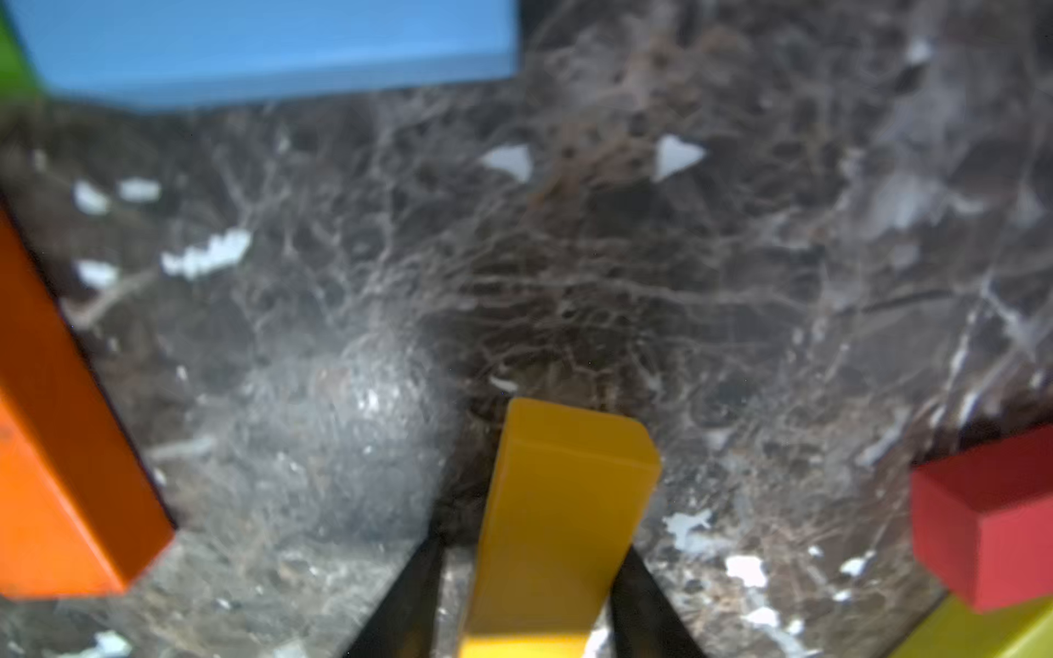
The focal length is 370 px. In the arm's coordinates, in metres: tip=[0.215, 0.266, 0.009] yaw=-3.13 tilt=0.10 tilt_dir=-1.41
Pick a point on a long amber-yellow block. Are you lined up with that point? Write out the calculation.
Long amber-yellow block: pixel (557, 538)
Where the gripper would land: (523, 546)
Error right in the image ≈ 0.006 m
Error up in the image ≈ 0.023 m
Image right, in the arm's axes = (cos(yaw), sin(yaw)) = (cos(-3.13), sin(-3.13)) = (-1.000, -0.012)
Image up, in the arm's axes = (-sin(yaw), cos(yaw)) = (0.012, -1.000)
Move = error right · image right + error up · image up = 0.006 · (-1.000, -0.012) + 0.023 · (0.012, -1.000) = (-0.006, -0.023) m
New position = tip + move = (0.215, 0.266) + (-0.006, -0.023) = (0.209, 0.243) m
Distance to move = √((-0.006)² + (-0.023)²) = 0.024 m
Lined up (within 0.02 m)? 0.024 ≥ 0.02, so no
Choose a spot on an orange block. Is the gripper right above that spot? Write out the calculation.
Orange block: pixel (85, 528)
Where the gripper would land: (523, 546)
Error right in the image ≈ -0.089 m
Error up in the image ≈ 0.020 m
Image right, in the arm's axes = (cos(yaw), sin(yaw)) = (cos(-3.13), sin(-3.13)) = (-1.000, -0.012)
Image up, in the arm's axes = (-sin(yaw), cos(yaw)) = (0.012, -1.000)
Move = error right · image right + error up · image up = -0.089 · (-1.000, -0.012) + 0.020 · (0.012, -1.000) = (0.089, -0.019) m
New position = tip + move = (0.215, 0.266) + (0.089, -0.019) = (0.304, 0.247) m
Distance to move = √(0.089² + (-0.019)²) = 0.091 m
Lined up (within 0.02 m)? 0.091 ≥ 0.02, so no
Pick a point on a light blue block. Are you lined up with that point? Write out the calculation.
Light blue block: pixel (133, 53)
Where the gripper would land: (523, 546)
Error right in the image ≈ -0.048 m
Error up in the image ≈ 0.096 m
Image right, in the arm's axes = (cos(yaw), sin(yaw)) = (cos(-3.13), sin(-3.13)) = (-1.000, -0.012)
Image up, in the arm's axes = (-sin(yaw), cos(yaw)) = (0.012, -1.000)
Move = error right · image right + error up · image up = -0.048 · (-1.000, -0.012) + 0.096 · (0.012, -1.000) = (0.049, -0.095) m
New position = tip + move = (0.215, 0.266) + (0.049, -0.095) = (0.264, 0.171) m
Distance to move = √(0.049² + (-0.095)²) = 0.107 m
Lined up (within 0.02 m)? 0.107 ≥ 0.02, so no
